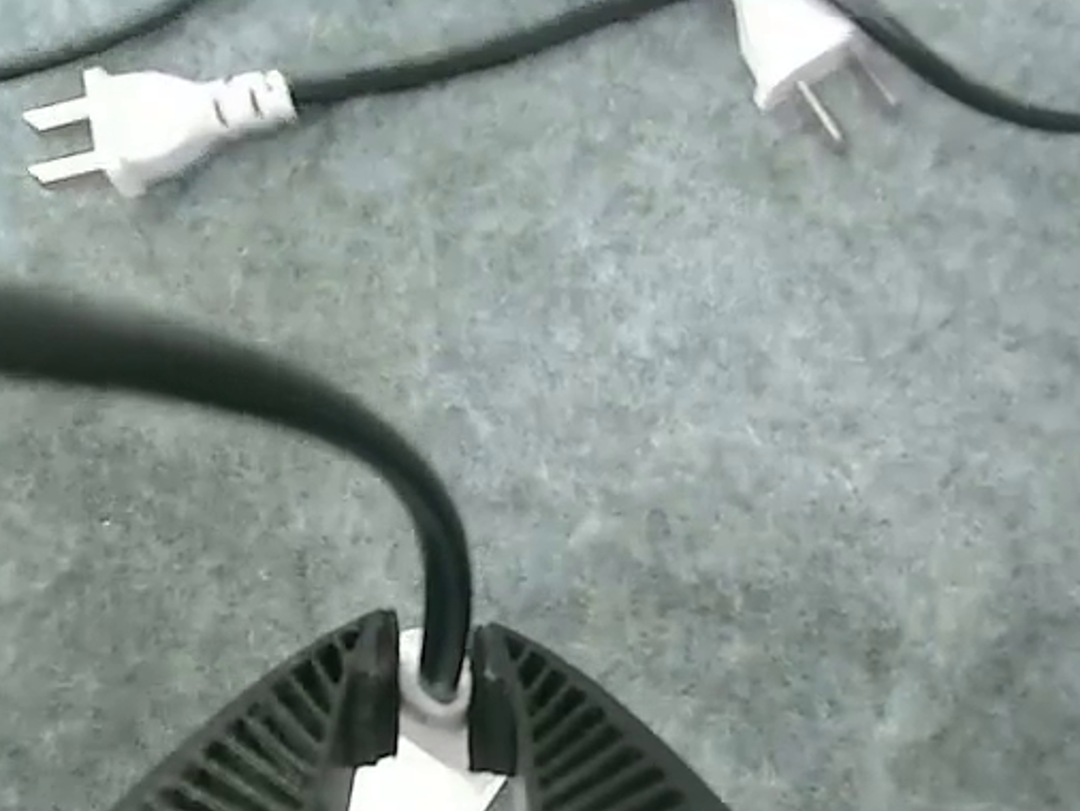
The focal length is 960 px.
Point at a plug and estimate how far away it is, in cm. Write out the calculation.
Pixel: (156, 122)
Edges: (159, 180), (160, 74)
Size in the image = √((160 − 159)² + (180 − 74)²) = 106 px
Physical size ≈ 2.1 cm
Distance = focal length × physical size ÷ size in the image = 960 × 2.1 ÷ 106 = 19.0 cm
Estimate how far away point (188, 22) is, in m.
0.207
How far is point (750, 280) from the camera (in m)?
0.189
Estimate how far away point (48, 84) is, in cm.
20.7
